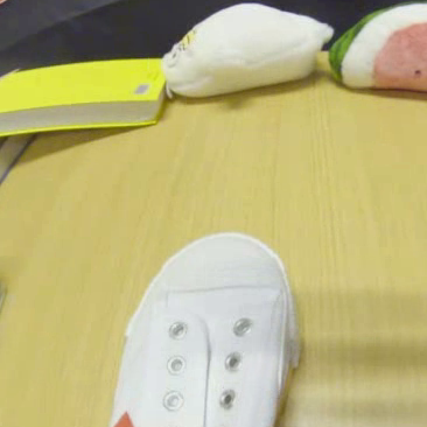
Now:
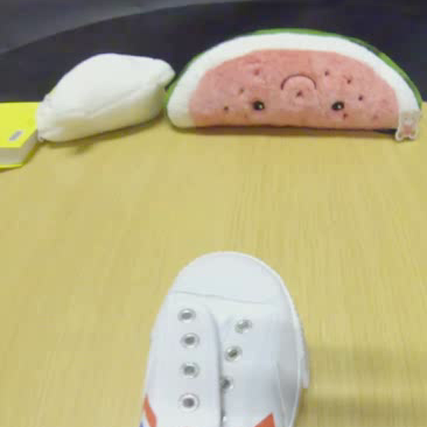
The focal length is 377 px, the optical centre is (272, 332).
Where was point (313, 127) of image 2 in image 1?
out of view
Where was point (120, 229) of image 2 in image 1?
[372, 195]
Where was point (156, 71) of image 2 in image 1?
[314, 26]
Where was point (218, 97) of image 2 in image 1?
[411, 60]
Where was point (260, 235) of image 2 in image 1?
out of view
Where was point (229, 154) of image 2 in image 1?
out of view
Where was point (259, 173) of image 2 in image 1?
out of view
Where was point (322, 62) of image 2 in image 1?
out of view
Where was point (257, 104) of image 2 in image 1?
out of view
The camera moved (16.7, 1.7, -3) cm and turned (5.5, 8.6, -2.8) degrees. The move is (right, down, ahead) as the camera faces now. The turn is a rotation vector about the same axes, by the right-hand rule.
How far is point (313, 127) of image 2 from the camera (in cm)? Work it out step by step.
In image 1: out of view, so can't triangulate
Estimated depth ≈ 37.5 cm
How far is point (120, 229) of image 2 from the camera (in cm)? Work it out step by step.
In image 1: (372, 195)
Lens distortion: too large to triangulate
Estimated depth ≈ 29.3 cm
